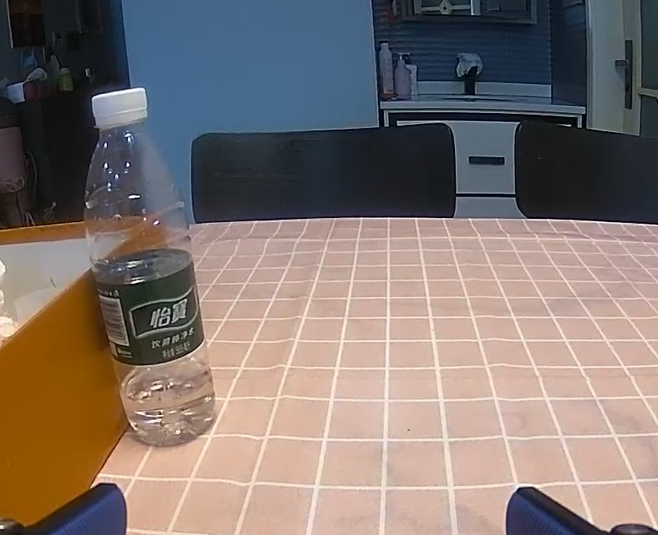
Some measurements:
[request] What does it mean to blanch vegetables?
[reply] Boil briefly, then cool in ice water.
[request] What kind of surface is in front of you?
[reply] It's a table covered with a pinkish cloth that has a white grid pattern.
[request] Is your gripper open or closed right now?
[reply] It's open.
[request] distance the spot at column 535, row 472 and the orange cardboard box at column 28, row 401
(in m)
[reply] 0.281 meters
[request] Now find how far the spot at column 597, row 201 is from the spot at column 235, row 10. (in m)
[reply] 1.545 meters
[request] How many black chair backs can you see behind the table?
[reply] I can see two black chair backs.
